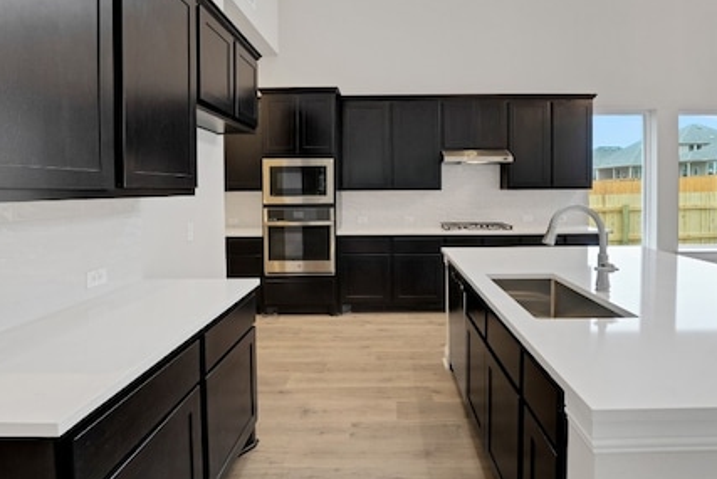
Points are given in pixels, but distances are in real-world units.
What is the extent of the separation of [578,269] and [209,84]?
224 cm

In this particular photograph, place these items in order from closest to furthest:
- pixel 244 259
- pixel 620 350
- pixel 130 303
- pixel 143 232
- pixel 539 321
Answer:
pixel 620 350, pixel 539 321, pixel 130 303, pixel 143 232, pixel 244 259

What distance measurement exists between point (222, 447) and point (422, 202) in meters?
4.15

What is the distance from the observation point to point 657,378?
1185mm

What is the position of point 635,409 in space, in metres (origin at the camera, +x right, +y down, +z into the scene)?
(0.60, 0.37, 1.06)

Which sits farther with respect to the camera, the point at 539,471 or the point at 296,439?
the point at 296,439

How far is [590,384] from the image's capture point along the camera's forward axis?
1.17 meters

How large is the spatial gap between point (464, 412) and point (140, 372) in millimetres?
2160

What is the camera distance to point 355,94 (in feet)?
18.5

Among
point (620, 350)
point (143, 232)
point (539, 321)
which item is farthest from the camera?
point (143, 232)

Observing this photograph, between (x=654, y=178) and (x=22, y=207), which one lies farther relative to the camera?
(x=654, y=178)

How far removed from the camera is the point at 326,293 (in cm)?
530

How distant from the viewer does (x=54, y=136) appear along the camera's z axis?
4.59ft

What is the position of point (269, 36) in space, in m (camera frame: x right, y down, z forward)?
(-1.00, -2.31, 5.39)

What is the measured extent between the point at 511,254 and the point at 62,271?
255 cm

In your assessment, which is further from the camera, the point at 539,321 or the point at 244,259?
the point at 244,259

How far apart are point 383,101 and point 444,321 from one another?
8.24 feet

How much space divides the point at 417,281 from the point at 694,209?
3.68 m

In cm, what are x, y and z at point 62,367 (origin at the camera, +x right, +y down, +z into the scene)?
(-83, 35, 145)

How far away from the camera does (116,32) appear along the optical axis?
5.51ft

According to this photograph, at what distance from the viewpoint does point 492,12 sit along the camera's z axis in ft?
18.5

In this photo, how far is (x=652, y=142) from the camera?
5.76 m

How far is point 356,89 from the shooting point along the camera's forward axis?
5797 millimetres
